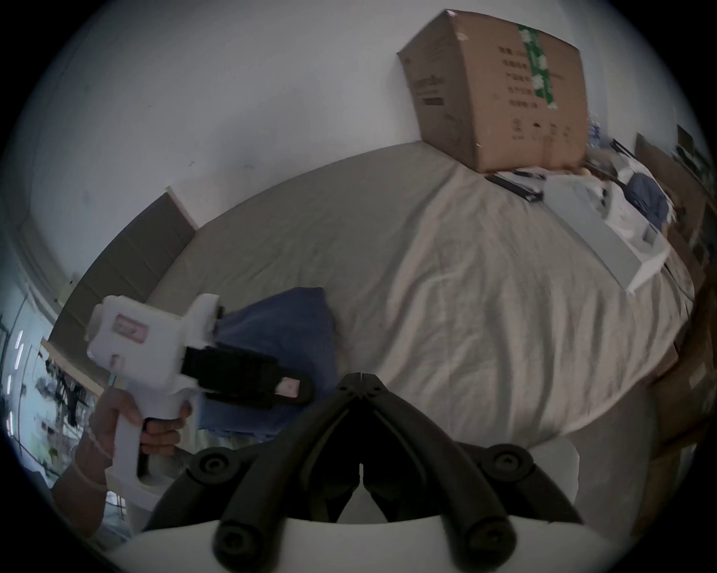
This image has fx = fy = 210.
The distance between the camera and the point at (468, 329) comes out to 0.226 m.
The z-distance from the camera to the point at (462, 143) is 0.509 m.
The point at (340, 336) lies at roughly 0.273 m from the camera.
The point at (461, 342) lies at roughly 0.218 m from the camera.
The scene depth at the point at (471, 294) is 0.255 m.
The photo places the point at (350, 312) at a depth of 0.294 m.
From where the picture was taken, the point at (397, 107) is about 0.789 m away.
